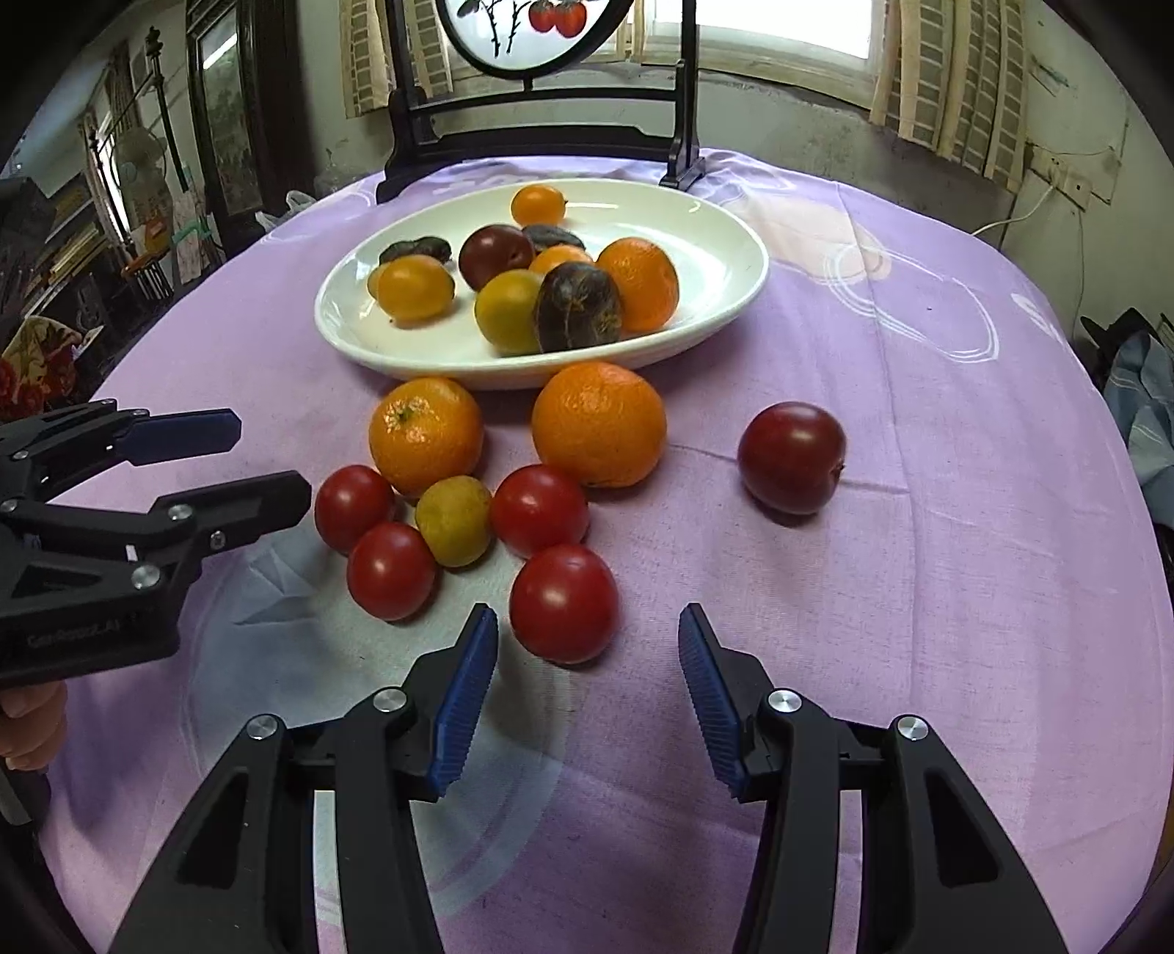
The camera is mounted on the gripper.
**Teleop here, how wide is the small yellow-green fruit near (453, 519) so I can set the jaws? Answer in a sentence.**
I'd say 0.9 inches.

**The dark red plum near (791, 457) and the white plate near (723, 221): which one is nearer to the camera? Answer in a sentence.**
The dark red plum is the nearer one.

